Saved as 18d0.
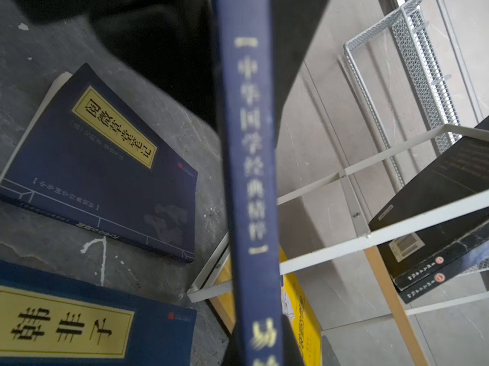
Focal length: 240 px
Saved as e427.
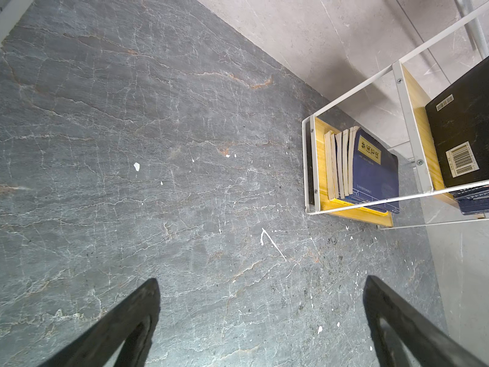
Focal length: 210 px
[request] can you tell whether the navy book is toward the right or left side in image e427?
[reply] Right.
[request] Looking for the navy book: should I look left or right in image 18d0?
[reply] Left.
